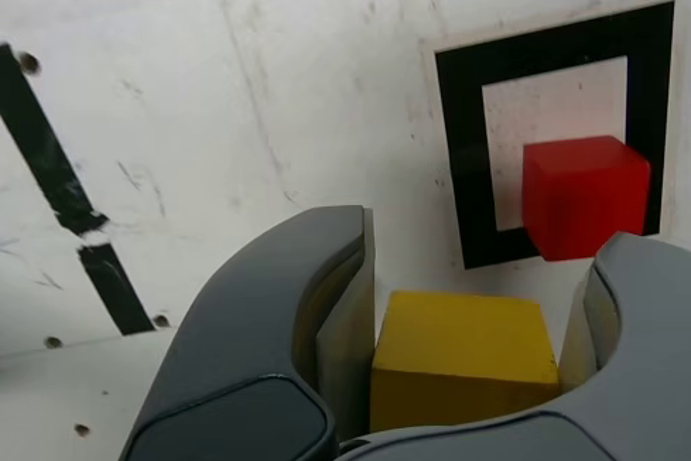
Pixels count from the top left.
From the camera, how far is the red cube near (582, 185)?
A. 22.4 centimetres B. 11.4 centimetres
A. 22.4 centimetres
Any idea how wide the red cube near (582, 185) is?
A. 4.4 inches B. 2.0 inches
B. 2.0 inches
